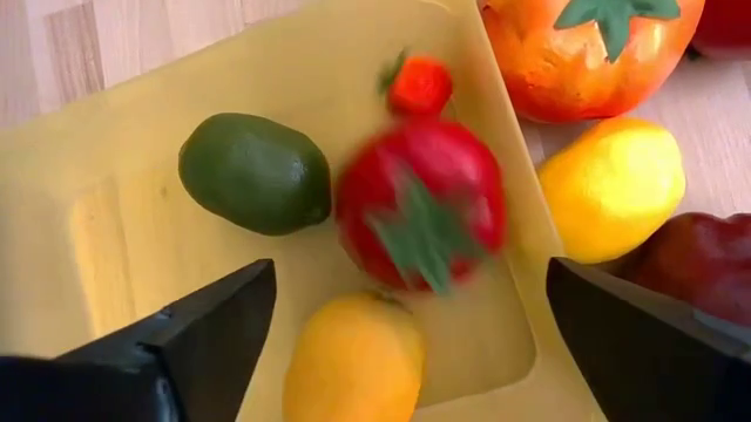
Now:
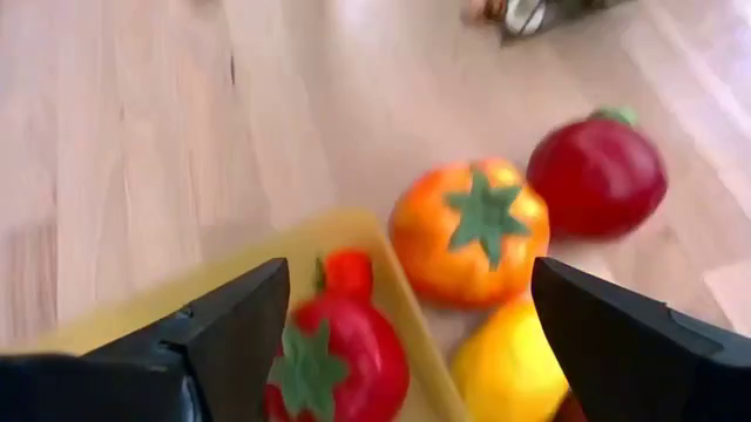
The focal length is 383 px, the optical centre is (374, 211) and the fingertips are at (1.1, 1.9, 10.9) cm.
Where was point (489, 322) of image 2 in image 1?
[585, 138]
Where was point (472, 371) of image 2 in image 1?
[554, 186]
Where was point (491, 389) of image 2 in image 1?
[576, 207]
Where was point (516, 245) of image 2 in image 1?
[651, 30]
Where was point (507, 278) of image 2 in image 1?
[626, 76]
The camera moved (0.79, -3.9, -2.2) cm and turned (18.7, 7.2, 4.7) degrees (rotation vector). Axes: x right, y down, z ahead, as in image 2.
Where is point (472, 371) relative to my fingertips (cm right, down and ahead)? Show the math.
In image 1: (554, 186)
Lens distortion: small
Corrected for the turn = (554, 186) rotated by (-18.7, -7.2, -4.7) degrees = (504, 299)
Disparity in y = 299 - 371 = -72 px
Pixels from centre = 299 - 211 = 88 px
Depth = (focal length · move down - pixels from centre · move ahead) / disparity = (383 · (-3.9) - 88 · (-2.2)) / (-72) = (-1493.7 - (-193.6)) / (-72) = -1300.1 / (-72) = 18.1 cm
Right of the camera = (x - centre x) · depth / focal length = (472 - 374) · 18.1 / 383 = 4.6 cm
Down from the camera = (y - centre y) · depth / focal length = (371 - 211) · 18.1 / 383 = 7.6 cm
Offset = (right, down, depth) - fingertips = (4.6, 7.6, 18.1) - (1.1, 1.9, 10.9) = (3.5, 5.7, 7.2) cm
Would the fingertips close on that exact spot? no
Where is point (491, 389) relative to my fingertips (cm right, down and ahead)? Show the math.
In image 1: (576, 207)
Lens distortion: small
Corrected for the turn = (576, 207) rotated by (-18.7, -7.2, -4.7) degrees = (529, 318)
Disparity in y = 318 - 389 = -71 px
Pixels from centre = 318 - 211 = 107 px
Depth = (focal length · move down - pixels from centre · move ahead) / disparity = (383 · (-3.9) - 107 · (-2.2)) / (-71) = (-1493.7 - (-235.4)) / (-71) = -1258.3 / (-71) = 17.7 cm
Right of the camera = (x - centre x) · depth / focal length = (491 - 374) · 17.7 / 383 = 5.4 cm
Down from the camera = (y - centre y) · depth / focal length = (389 - 211) · 17.7 / 383 = 8.2 cm
Offset = (right, down, depth) - fingertips = (5.4, 8.2, 17.7) - (1.1, 1.9, 10.9) = (4.3, 6.3, 6.8) cm
Would the fingertips close on that exact spot? no
